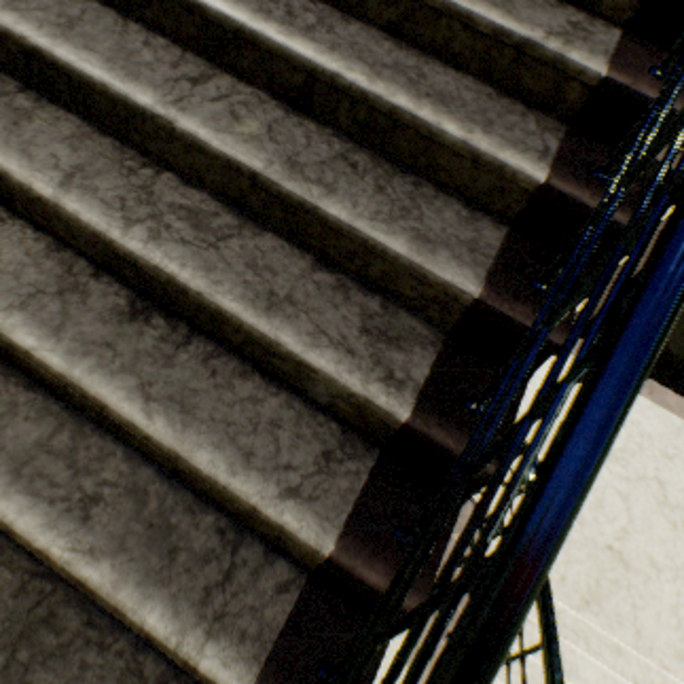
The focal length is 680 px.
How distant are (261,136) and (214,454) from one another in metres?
0.82

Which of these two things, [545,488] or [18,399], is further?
[18,399]

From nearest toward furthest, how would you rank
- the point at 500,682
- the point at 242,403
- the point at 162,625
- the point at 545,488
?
the point at 545,488, the point at 162,625, the point at 242,403, the point at 500,682

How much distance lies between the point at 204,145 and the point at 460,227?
2.29 ft

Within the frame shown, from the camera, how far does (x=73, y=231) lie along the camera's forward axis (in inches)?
68.6

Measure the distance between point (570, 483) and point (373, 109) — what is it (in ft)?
3.97

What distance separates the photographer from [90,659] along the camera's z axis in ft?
5.39

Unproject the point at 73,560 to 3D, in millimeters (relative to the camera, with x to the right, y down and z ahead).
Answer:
(-614, 483, 1571)

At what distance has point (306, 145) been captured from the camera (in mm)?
1777

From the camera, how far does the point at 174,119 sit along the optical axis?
5.53 feet

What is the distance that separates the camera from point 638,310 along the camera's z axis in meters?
0.89

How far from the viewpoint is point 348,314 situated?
1732mm

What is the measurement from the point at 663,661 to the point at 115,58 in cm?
469

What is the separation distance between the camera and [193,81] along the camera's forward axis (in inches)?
70.5

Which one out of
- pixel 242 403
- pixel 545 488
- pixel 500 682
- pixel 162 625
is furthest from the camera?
pixel 500 682

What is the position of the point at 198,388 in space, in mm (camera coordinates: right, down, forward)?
(-363, 107, 1692)

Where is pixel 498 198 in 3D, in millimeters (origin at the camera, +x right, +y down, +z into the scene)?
(407, -389, 1797)

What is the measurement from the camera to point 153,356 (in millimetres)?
1699

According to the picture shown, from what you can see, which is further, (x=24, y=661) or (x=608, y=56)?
(x=608, y=56)

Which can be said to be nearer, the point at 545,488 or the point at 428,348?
the point at 545,488

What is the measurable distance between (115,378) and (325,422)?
0.53 m

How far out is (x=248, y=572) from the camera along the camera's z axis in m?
1.68

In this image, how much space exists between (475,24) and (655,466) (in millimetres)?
4512
